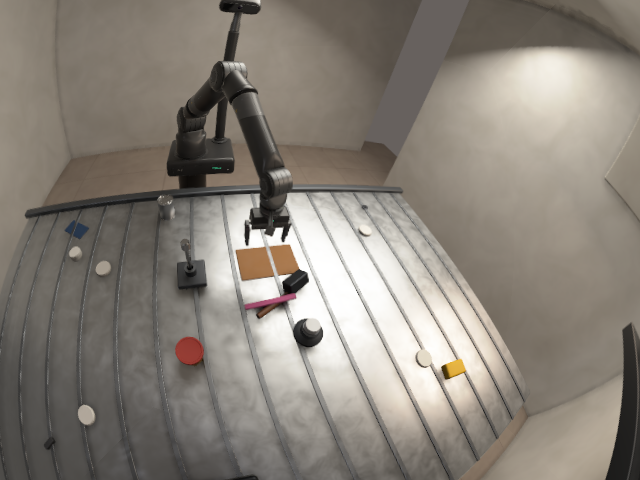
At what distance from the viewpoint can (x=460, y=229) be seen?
2056 millimetres

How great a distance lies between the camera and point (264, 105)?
2.585 meters

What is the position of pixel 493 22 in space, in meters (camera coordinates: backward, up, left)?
(-1.191, 1.943, -1.550)

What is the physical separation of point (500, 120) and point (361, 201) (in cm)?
149.3

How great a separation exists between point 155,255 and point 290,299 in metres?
0.514

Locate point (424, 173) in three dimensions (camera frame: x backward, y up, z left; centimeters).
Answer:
(-237.4, 69.7, -109.5)

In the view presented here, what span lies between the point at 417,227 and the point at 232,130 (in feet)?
8.038

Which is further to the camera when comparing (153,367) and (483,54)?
(483,54)

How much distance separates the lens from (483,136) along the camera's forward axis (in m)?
1.685

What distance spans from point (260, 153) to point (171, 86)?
2439mm

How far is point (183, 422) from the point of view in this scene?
0.450 m

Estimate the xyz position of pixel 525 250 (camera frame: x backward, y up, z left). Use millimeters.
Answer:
(-1475, -83, -1615)

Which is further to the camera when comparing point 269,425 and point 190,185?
point 190,185

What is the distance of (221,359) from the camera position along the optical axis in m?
0.609

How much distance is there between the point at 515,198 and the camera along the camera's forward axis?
4.983ft

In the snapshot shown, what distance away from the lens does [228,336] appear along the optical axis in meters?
0.663

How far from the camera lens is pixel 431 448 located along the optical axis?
1.764 feet

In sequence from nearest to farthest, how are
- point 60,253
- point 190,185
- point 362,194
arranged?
point 60,253 → point 190,185 → point 362,194

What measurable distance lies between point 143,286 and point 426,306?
1.078 meters

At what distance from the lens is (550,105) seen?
1062 millimetres

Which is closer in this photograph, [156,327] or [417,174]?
[156,327]

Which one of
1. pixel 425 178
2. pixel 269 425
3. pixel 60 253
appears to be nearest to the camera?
pixel 269 425

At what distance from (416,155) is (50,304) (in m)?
3.014
